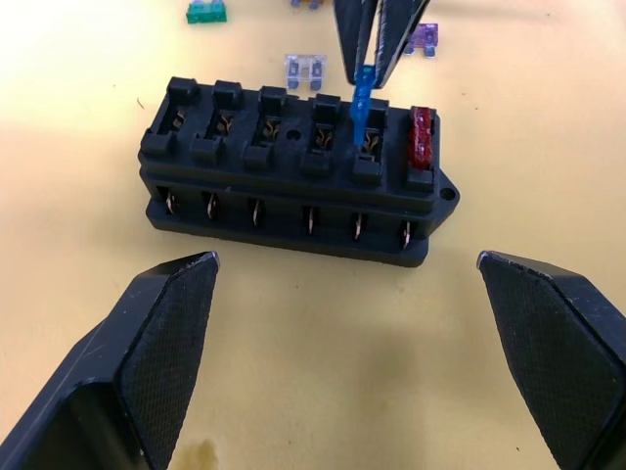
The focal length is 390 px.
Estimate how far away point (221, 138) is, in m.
0.113
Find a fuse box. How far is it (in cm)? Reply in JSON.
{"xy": [294, 187], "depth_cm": 11.3}
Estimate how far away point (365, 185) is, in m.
0.110
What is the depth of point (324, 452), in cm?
10.1
